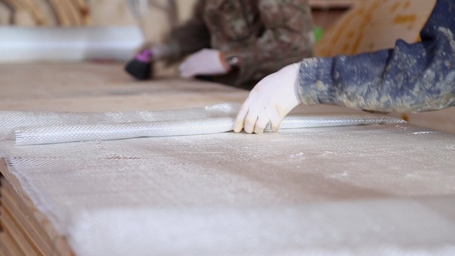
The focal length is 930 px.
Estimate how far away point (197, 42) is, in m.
3.386
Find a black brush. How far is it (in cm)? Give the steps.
Position in the image: (140, 65)
Edges: (135, 78), (149, 49)
Apparent span = sqrt((149 - 135)^2 + (78 - 49)^2) = 32 px
Real span: about 10.5 cm
Distance from the camera = focal length * real span / apparent span = 930 * 10.5 / 32 = 305.2 cm
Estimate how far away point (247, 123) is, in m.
1.925
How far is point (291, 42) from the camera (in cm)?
288.3
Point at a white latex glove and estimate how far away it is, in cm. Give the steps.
Position in the image: (269, 101)
Edges: (237, 132), (299, 64)
Apparent span = sqrt((299 - 237)^2 + (132 - 64)^2) = 92 px
Real span: about 18.7 cm
Distance from the camera = focal length * real span / apparent span = 930 * 18.7 / 92 = 189.0 cm
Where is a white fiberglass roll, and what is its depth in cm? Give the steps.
Position in the image: (177, 126)
Edges: (17, 136), (402, 120)
Apparent span = sqrt((402 - 17)^2 + (136 - 120)^2) = 385 px
Real span: about 77.5 cm
Distance from the camera = focal length * real span / apparent span = 930 * 77.5 / 385 = 187.2 cm
